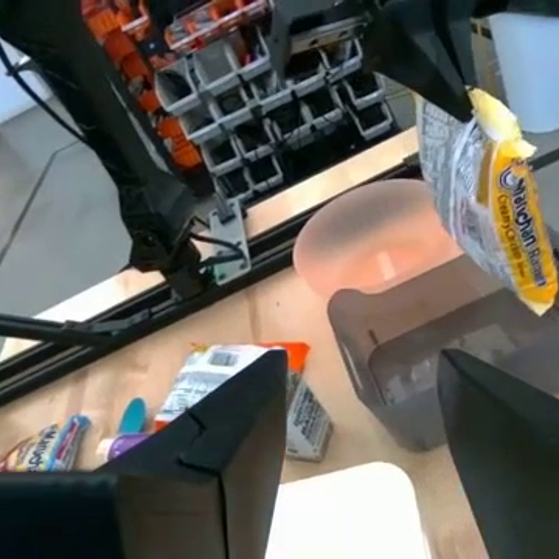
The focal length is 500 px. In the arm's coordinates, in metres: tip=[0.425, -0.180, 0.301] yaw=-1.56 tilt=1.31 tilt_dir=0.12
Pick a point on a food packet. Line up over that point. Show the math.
Food packet: pixel (477, 152)
Where the gripper would land: below the picture
Gap right in the picture ≈ 0.065 m
Gap up in the picture ≈ 0.193 m
Picture right, in the arm's axes = (cos(yaw), sin(yaw)) = (cos(-1.56), sin(-1.56)) = (0.011, -1.000)
Picture up, in the arm's axes = (-sin(yaw), cos(yaw)) = (1.000, 0.011)
Move = gap right × picture right + gap up × picture up = 0.065 × (0.011, -1.000) + 0.193 × (1.000, 0.011) = (0.194, -0.063) m
Target = tip + move = (0.425, -0.180) + (0.194, -0.063) = (0.619, -0.243) m
Distance to move = √(0.194² + (-0.063)²) = 0.204 m
Already lined up (within 0.02 m)? 0.204 ≥ 0.02, so no
